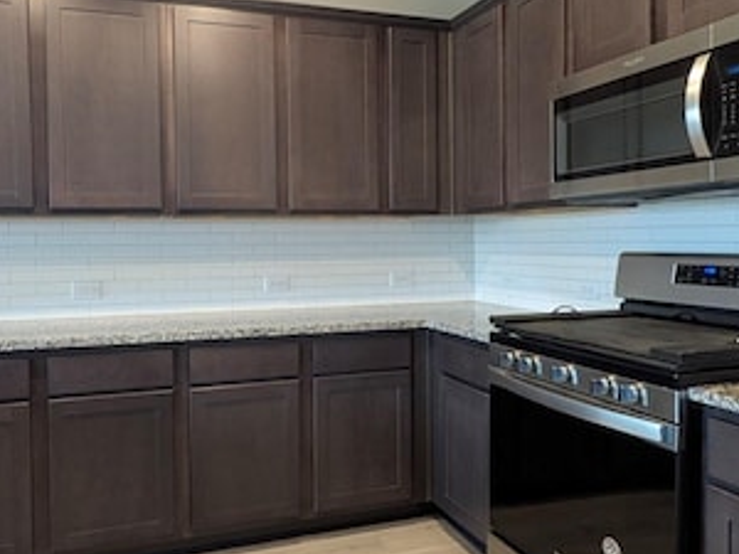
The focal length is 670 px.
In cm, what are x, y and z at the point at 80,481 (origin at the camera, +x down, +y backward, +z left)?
(79, -252, 114)

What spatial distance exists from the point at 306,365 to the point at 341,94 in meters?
1.30

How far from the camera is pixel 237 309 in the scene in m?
3.31

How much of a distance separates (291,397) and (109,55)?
1.65 metres

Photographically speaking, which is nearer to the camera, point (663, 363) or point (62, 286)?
point (663, 363)

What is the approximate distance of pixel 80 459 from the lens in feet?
8.25

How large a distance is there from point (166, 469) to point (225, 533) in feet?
1.27

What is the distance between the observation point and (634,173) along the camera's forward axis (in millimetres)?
2150

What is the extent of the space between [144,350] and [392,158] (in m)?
1.52

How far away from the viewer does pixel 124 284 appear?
311 centimetres

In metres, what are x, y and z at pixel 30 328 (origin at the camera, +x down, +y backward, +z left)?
(0.21, -2.68, 1.43)

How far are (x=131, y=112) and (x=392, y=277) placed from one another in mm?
1620

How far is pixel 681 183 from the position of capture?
197 cm

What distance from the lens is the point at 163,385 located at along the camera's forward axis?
2629 millimetres

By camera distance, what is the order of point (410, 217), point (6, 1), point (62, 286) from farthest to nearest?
1. point (410, 217)
2. point (62, 286)
3. point (6, 1)

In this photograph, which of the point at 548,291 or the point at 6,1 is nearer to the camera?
the point at 6,1

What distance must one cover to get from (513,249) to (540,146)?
887 millimetres

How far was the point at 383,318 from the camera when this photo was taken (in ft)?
9.95

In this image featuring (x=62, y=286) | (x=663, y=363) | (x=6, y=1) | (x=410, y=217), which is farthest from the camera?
(x=410, y=217)

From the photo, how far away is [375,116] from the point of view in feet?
10.7

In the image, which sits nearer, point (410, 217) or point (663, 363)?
point (663, 363)

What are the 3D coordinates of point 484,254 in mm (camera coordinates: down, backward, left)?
(-130, -3791, -618)

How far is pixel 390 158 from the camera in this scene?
10.8 feet
